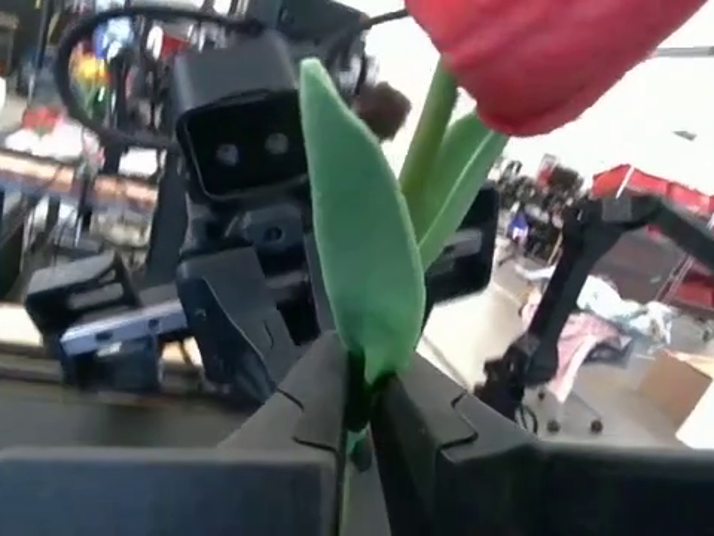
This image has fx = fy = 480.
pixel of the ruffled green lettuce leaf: no ruffled green lettuce leaf visible
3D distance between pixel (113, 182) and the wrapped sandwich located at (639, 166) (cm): wrapped sandwich not visible
